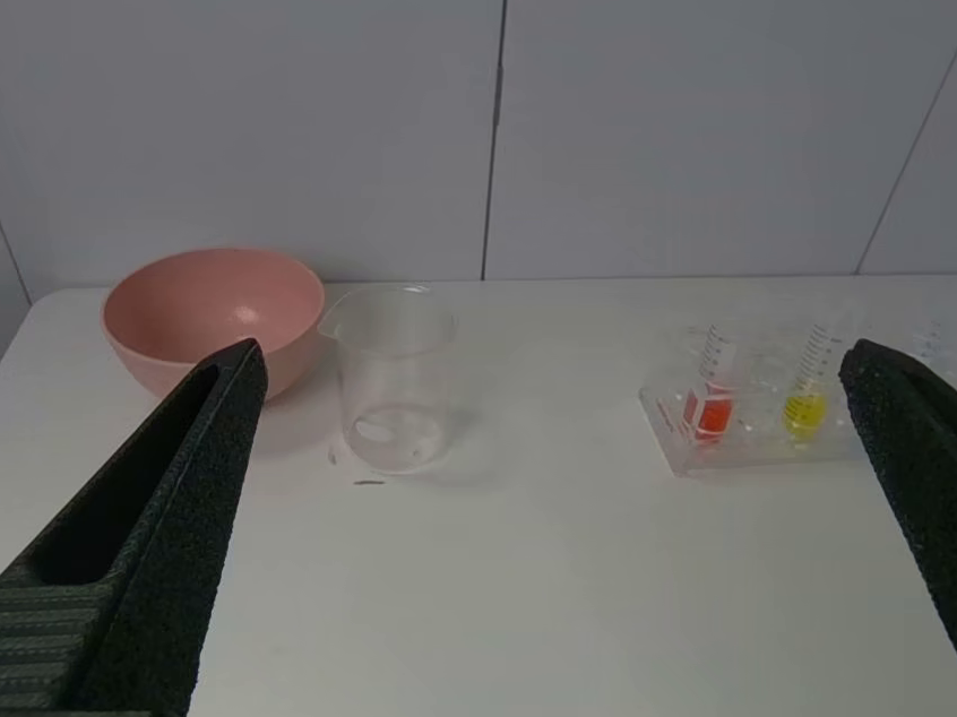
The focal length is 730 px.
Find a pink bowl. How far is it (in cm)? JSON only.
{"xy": [206, 299], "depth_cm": 56.2}
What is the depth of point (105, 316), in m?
0.478
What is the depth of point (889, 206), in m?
0.708
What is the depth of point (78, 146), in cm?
55.9
